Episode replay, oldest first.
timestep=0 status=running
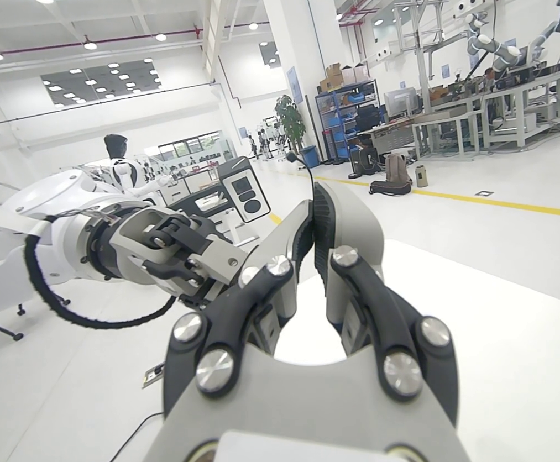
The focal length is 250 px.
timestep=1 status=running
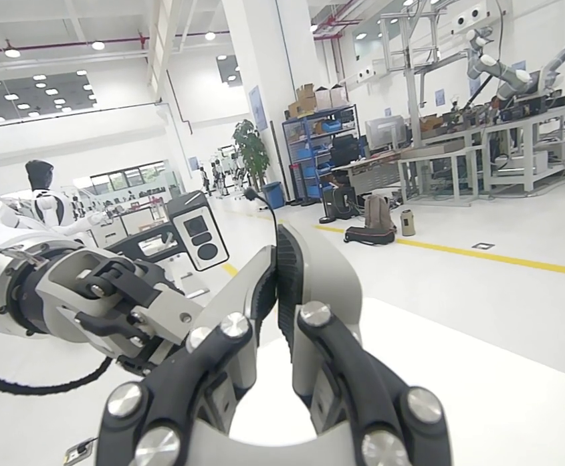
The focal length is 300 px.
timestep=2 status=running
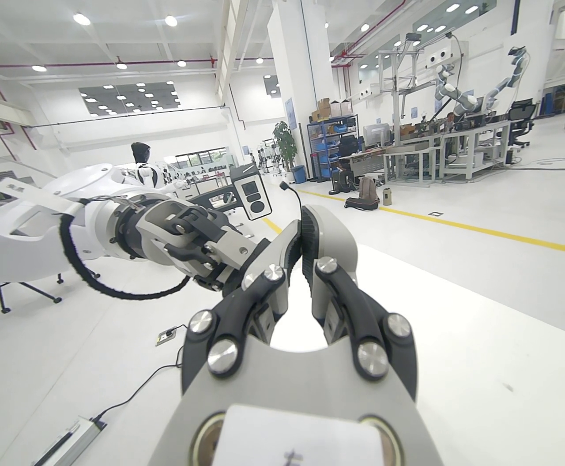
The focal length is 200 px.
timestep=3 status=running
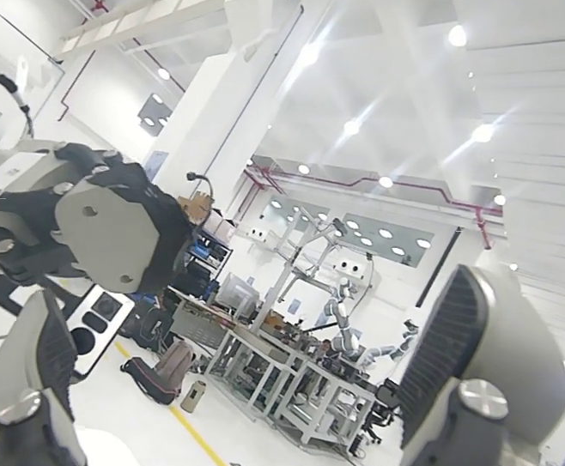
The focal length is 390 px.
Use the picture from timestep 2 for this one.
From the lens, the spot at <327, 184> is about 4.9 metres away.
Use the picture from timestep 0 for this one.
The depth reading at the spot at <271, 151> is 6.6 metres.
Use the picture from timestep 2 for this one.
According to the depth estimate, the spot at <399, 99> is 4.1 metres from the camera.
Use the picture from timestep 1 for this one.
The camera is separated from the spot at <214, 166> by 6.8 metres.
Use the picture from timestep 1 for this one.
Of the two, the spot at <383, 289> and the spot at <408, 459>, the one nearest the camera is the spot at <408, 459>.
